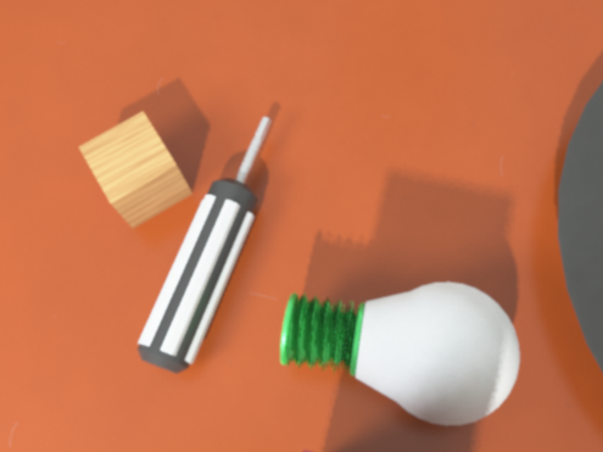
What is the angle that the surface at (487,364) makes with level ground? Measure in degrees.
30 degrees
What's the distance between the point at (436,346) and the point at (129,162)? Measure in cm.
13.3 centimetres
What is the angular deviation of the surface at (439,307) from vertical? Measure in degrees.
60 degrees
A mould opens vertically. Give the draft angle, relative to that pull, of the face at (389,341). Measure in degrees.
67 degrees
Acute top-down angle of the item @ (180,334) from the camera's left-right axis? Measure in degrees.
70 degrees
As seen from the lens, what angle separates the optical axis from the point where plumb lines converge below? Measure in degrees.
20 degrees
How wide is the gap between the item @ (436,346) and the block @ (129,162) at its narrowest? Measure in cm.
6.6 centimetres
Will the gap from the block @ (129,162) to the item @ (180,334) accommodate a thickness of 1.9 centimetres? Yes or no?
no
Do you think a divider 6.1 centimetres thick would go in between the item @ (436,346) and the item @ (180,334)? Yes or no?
no
